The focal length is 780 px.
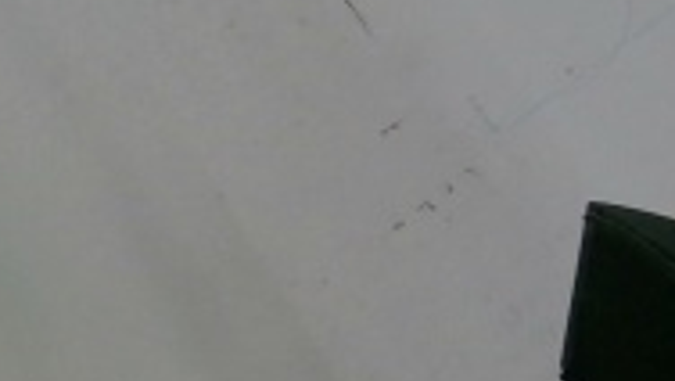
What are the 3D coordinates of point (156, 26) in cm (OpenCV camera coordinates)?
(-6.1, -5.5, 25.7)

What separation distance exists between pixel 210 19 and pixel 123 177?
6.1 centimetres

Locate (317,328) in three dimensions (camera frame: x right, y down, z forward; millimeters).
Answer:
(-7, 43, 248)

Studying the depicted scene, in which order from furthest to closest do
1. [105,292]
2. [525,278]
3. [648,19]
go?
[648,19], [525,278], [105,292]

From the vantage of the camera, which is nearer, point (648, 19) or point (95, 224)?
point (95, 224)

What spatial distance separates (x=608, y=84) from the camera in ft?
0.914

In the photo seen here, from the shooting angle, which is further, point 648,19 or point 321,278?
point 648,19

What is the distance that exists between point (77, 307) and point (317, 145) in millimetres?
93

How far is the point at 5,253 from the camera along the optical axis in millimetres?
236

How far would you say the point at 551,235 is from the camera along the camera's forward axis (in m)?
0.266

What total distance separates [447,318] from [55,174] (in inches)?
5.23

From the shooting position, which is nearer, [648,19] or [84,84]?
[84,84]

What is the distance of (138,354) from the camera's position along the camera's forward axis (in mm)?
237

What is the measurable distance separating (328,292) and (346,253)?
1.4 cm

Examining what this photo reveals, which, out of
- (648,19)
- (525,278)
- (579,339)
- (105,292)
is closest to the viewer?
(579,339)

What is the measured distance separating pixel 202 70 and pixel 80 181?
0.055 m

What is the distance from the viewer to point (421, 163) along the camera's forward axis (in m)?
0.263

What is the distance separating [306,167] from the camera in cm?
25.7

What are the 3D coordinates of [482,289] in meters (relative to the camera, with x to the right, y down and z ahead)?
(0.044, 0.031, 0.259)

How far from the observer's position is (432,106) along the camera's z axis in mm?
267

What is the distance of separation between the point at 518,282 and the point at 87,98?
15.1 cm

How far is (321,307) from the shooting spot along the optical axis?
24.9cm

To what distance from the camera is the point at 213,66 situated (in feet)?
0.846
